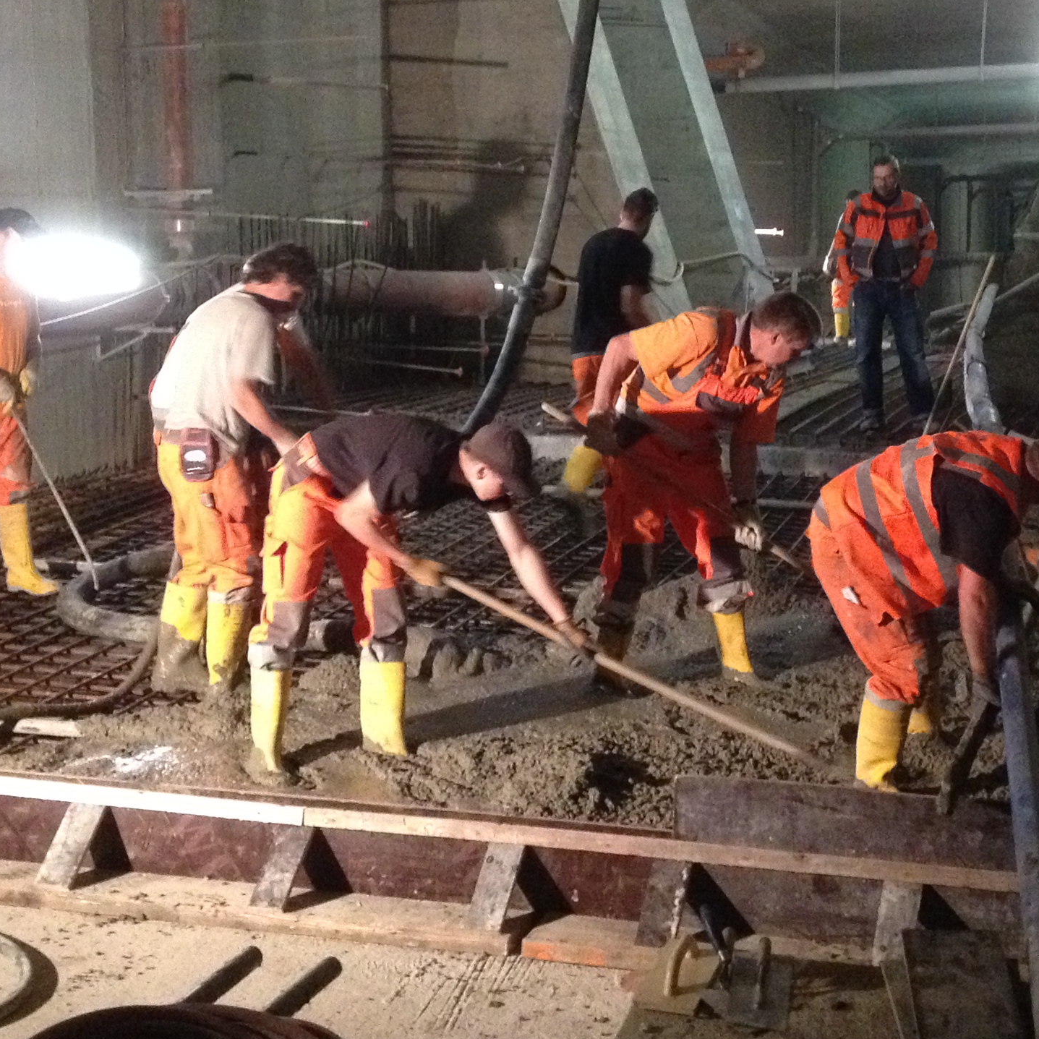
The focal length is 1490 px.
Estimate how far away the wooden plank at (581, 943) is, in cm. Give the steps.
Edges: (524, 936), (659, 952)
True size ≈ 36.9 cm
Size in pixels = sqrt((659 - 524)^2 + (952 - 936)^2) = 136 px
Depth = focal length * true size / size in pixels = 1490 * 36.9 / 136 = 404.3 cm
